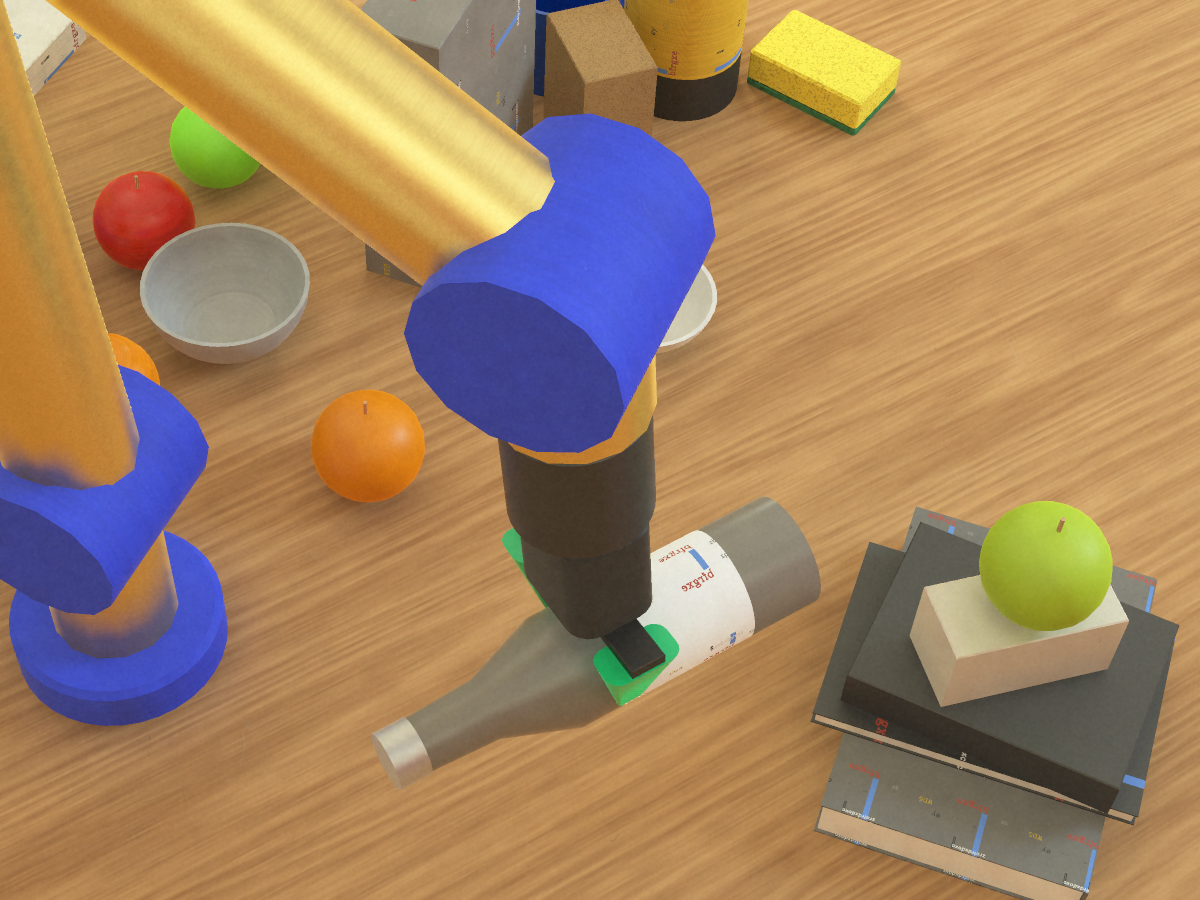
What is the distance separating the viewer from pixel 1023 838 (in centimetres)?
111.3

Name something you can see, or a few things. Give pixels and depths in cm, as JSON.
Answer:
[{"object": "box", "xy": [1001, 648], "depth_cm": 108.4}, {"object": "bottle", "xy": [559, 670], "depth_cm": 97.2}]

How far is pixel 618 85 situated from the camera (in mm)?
1387

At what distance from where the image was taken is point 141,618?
44.65 inches

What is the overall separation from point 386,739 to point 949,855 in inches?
13.46

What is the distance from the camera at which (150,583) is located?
1.122 metres

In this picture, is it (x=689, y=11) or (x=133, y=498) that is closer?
(x=133, y=498)

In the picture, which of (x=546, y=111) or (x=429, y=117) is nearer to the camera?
(x=429, y=117)

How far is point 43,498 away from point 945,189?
71.8cm

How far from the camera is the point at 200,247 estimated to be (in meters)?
1.353

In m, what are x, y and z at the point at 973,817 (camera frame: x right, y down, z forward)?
(0.204, 0.201, 1.120)

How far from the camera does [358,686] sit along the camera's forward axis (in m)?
1.189

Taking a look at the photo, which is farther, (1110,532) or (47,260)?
(1110,532)

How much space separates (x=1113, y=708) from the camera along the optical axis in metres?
1.122

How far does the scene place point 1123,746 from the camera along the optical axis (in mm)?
1107

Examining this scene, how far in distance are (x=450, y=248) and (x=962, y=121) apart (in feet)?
2.691

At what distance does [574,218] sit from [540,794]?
47.0cm

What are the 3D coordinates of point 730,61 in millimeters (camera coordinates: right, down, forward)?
(94, -279, 1471)
